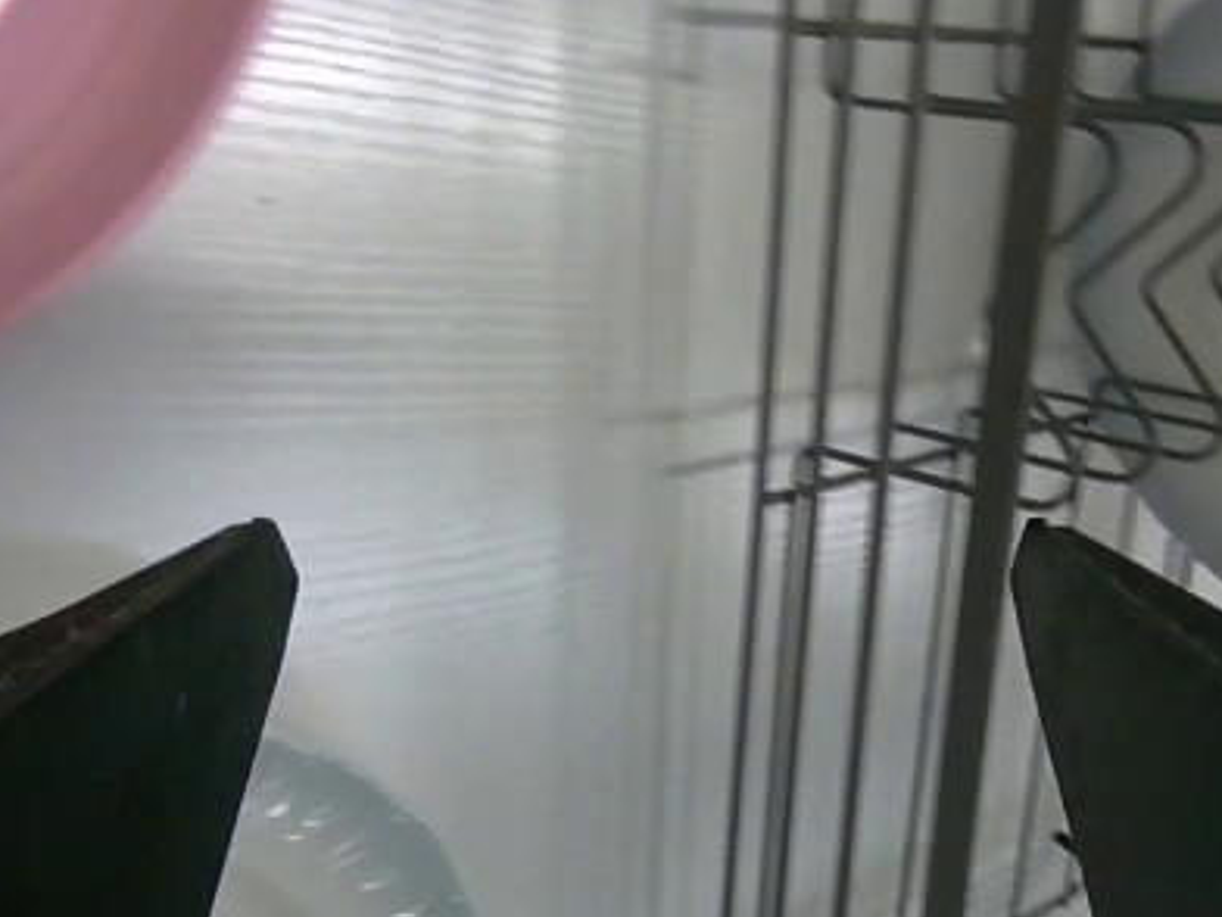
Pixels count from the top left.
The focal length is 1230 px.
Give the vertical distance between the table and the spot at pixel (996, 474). 106mm.
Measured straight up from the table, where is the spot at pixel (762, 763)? 0mm.
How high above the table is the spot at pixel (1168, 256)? 37mm.
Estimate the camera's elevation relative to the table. 229mm.
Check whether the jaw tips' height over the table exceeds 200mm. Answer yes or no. No.
